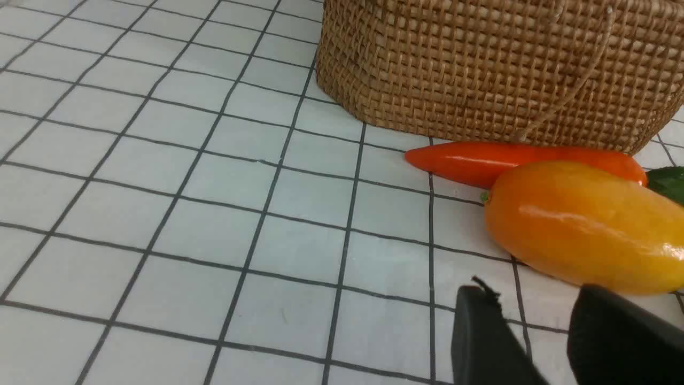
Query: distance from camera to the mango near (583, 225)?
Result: Roughly 0.24 metres
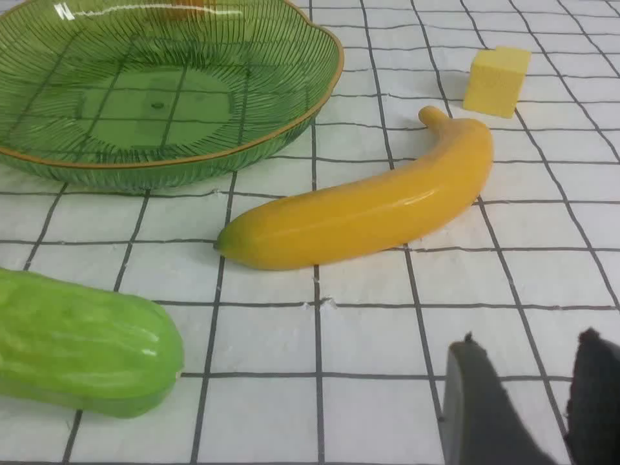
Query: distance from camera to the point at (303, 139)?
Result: Roughly 0.39 metres
